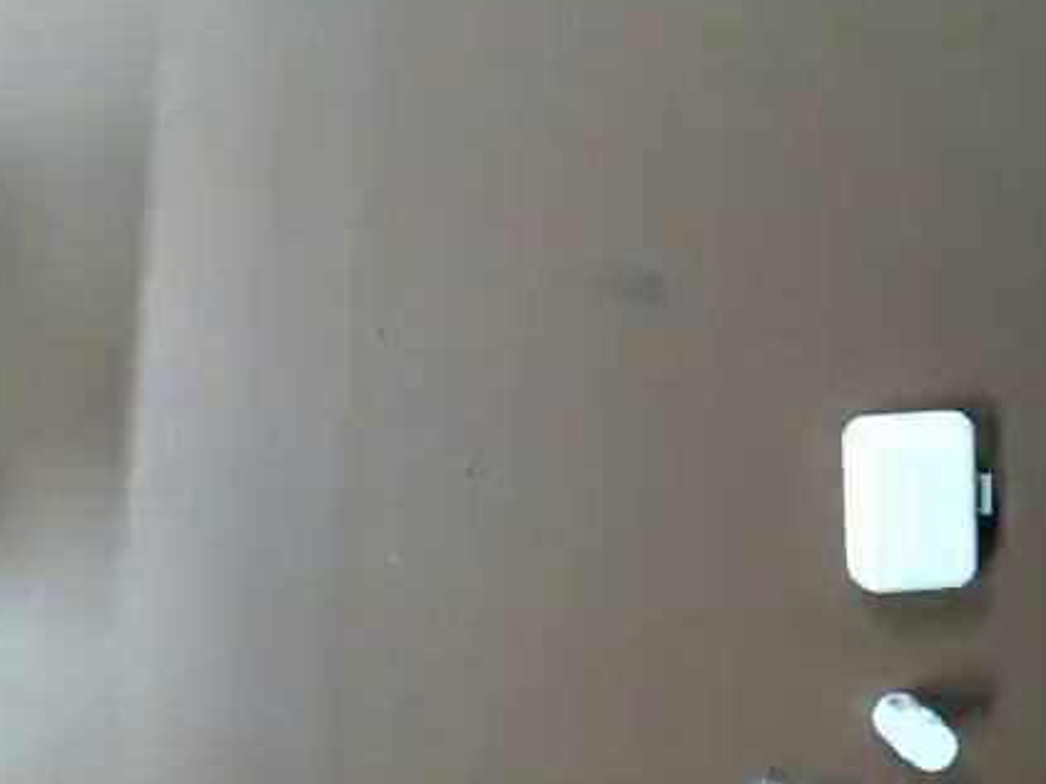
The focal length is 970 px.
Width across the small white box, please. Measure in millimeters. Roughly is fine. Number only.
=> 79
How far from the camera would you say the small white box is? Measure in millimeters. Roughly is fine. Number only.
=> 573
